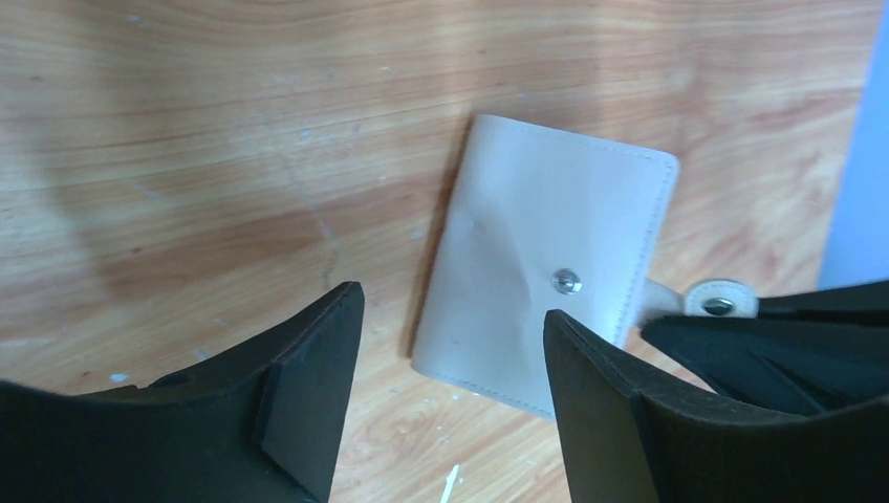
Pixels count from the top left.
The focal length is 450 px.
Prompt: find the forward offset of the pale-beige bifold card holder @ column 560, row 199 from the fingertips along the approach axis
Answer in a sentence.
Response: Ignoring sideways offset, the pale-beige bifold card holder is ahead of the fingertips along the gripper's axis by 4.3cm.

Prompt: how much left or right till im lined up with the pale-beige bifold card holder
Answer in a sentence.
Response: The lateral offset of the pale-beige bifold card holder from the gripper fingertips is 4.0cm to the right.

